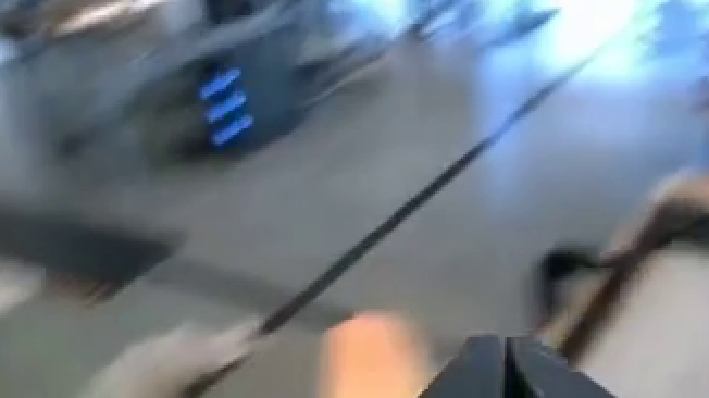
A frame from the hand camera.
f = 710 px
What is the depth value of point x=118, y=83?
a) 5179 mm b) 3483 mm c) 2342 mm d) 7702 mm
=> b)
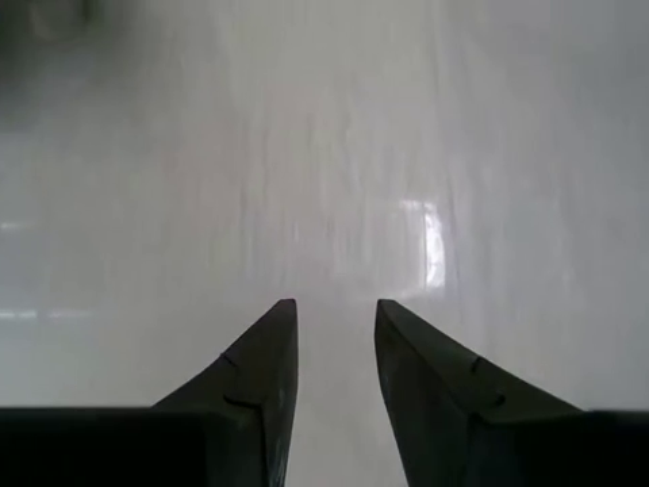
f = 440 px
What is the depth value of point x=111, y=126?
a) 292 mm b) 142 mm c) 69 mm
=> a)
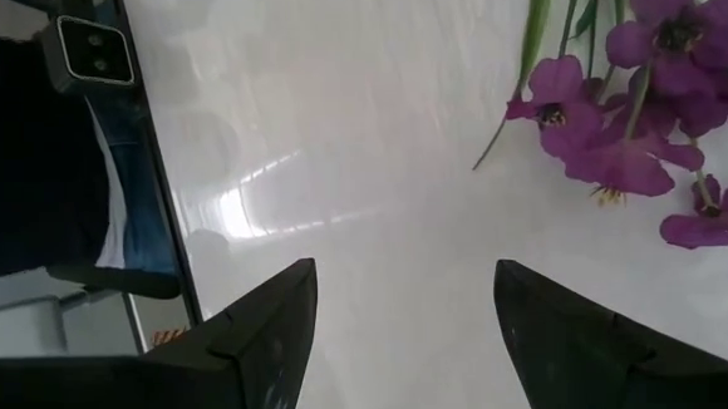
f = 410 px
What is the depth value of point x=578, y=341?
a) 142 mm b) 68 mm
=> b)
